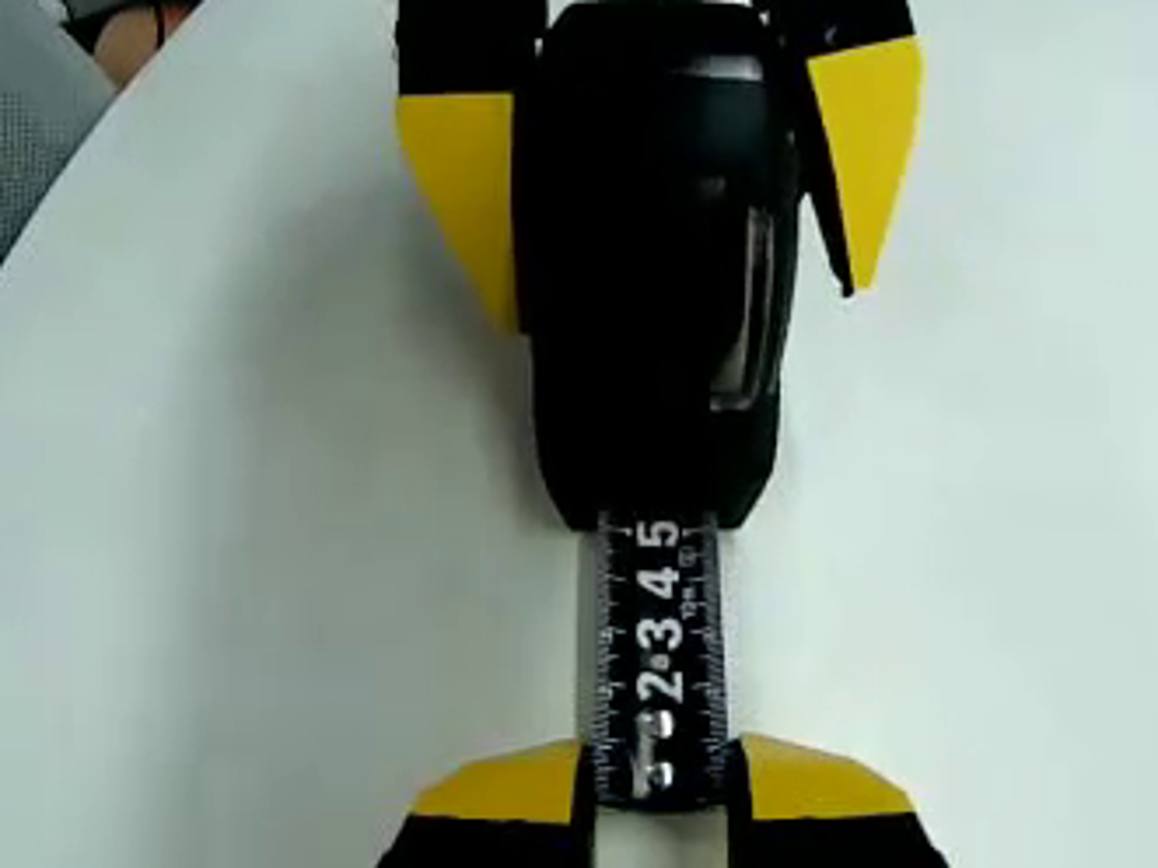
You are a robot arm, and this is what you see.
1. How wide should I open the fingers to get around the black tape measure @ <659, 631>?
2.2 cm or so.
